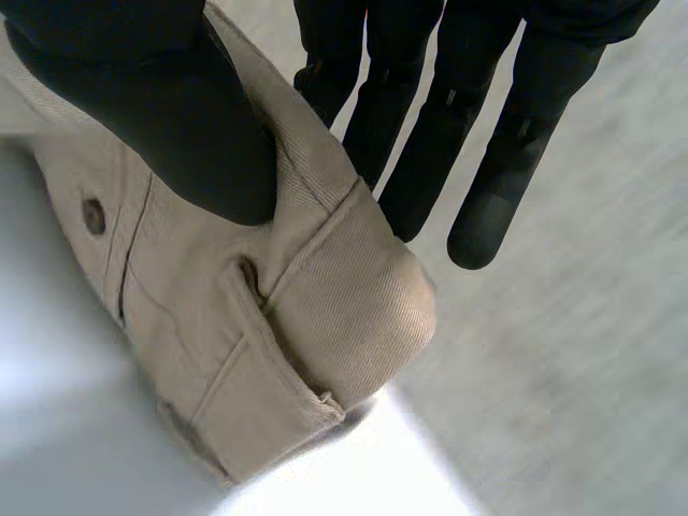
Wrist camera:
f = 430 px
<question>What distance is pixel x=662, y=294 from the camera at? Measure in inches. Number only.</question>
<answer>17.8</answer>
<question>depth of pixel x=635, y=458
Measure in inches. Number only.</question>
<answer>17.9</answer>
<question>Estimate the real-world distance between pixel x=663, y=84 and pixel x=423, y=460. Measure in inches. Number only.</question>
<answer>19.5</answer>
